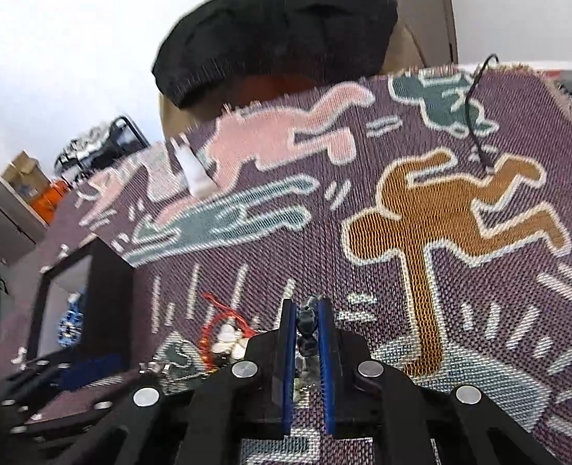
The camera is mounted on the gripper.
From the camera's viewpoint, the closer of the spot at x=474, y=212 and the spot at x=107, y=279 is the spot at x=474, y=212.
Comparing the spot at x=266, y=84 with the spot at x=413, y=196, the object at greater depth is the spot at x=266, y=84.
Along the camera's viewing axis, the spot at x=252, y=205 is 30.5 cm out.
